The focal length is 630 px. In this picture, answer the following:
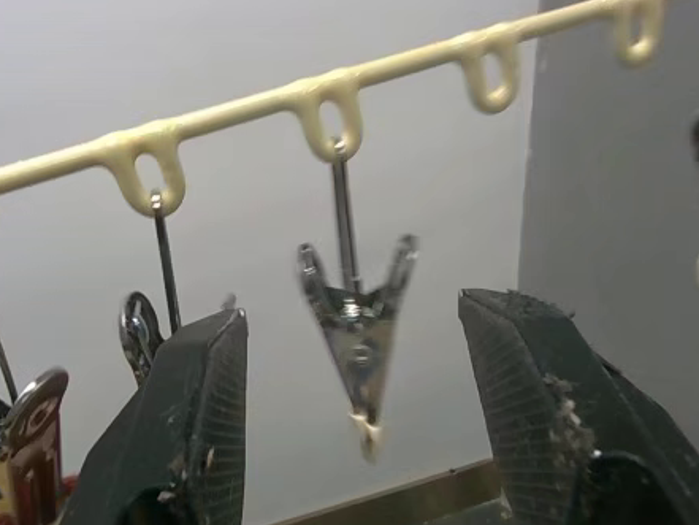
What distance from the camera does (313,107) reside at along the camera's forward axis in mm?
181

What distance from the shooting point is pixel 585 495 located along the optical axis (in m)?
0.07

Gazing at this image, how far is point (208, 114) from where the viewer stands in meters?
0.18

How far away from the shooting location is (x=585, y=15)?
19.4 centimetres

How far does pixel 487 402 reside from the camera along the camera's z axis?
0.10 m

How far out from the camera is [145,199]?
7.38 inches

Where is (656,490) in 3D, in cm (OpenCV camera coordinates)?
(3.1, 2.3, 6.4)

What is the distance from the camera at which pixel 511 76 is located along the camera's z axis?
0.20 m

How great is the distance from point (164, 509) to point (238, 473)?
0.078 ft

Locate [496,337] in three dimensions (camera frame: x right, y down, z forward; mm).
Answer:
(21, 11, 89)

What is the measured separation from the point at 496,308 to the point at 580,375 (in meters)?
0.02

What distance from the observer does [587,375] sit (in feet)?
0.24

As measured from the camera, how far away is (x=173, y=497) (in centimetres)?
6.2

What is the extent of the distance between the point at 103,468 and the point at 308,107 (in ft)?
0.44

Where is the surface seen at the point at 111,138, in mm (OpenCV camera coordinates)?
(-68, -35, 175)
